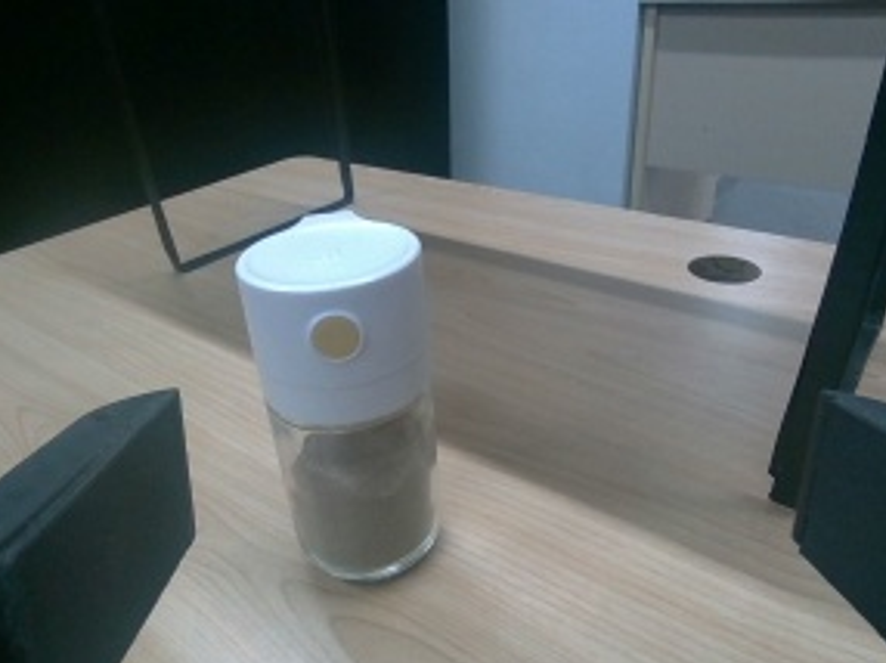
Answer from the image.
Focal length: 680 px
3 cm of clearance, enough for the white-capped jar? No
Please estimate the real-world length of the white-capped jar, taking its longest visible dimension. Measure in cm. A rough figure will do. 17 cm
